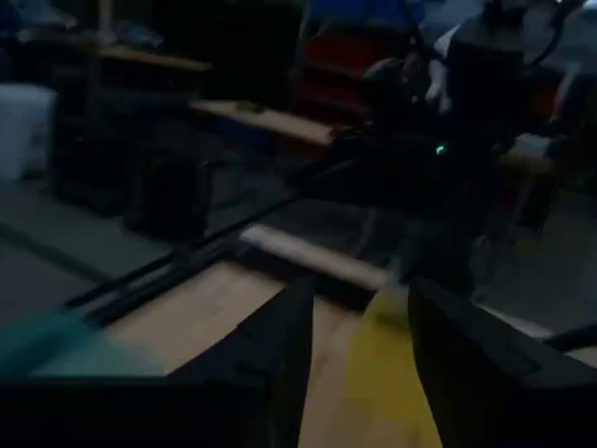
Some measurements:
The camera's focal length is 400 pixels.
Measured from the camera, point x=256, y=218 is 10.4 ft away.
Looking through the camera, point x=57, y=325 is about 1.4 ft away.
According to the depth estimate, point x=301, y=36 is 13.0 ft from the camera.
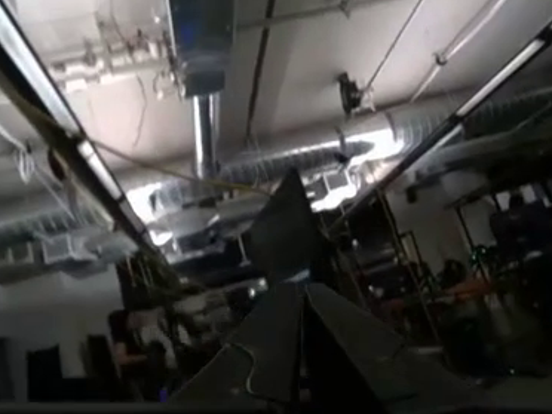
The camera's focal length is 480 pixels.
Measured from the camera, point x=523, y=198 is 16.6 ft away.
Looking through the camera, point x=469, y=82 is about 16.4 ft away.
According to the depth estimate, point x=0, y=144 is 12.3 ft from the camera.
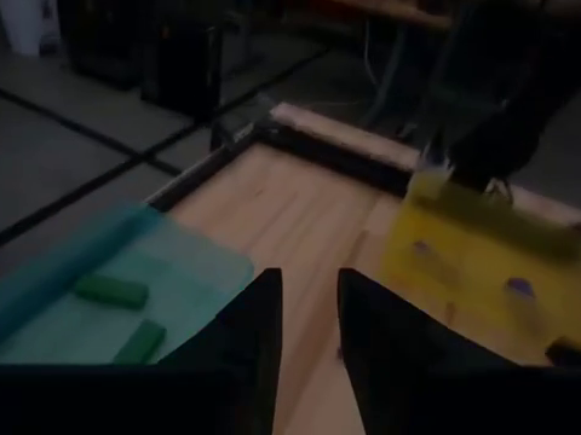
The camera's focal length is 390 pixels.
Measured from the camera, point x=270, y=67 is 10.8 ft away.
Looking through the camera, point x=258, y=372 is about 0.2 ft away.
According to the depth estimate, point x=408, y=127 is 9.0 ft from the camera.
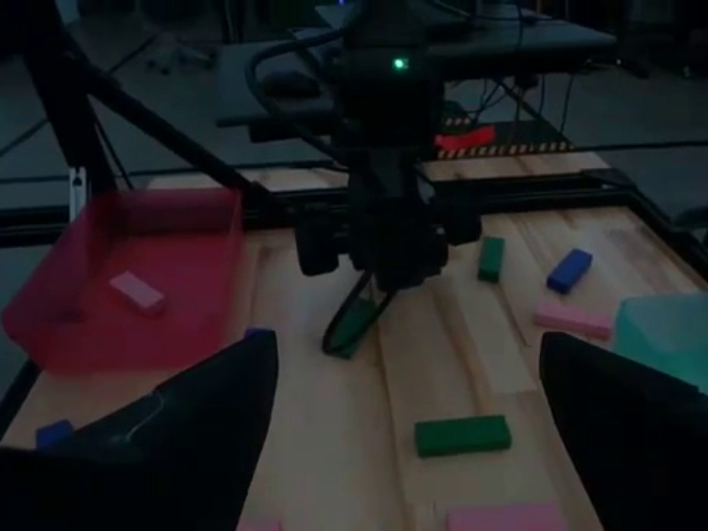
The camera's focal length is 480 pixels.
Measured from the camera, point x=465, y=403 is 1.4 ft away.
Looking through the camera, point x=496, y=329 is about 1.6 ft away.
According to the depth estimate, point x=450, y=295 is 1.8 ft from the camera.
